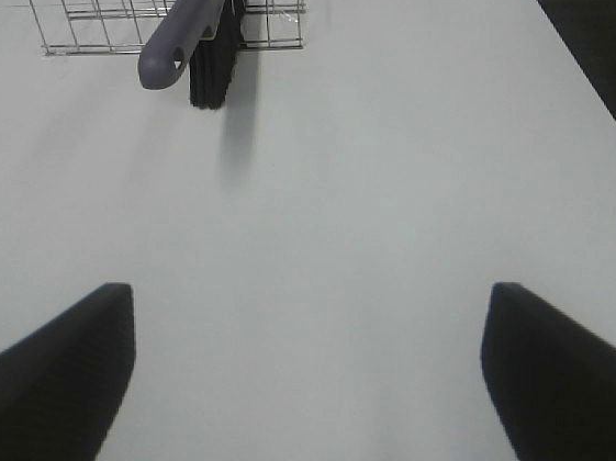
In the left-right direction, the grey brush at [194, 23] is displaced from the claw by 8.6 cm to the left.
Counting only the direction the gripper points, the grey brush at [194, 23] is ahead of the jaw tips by 36.6 cm.
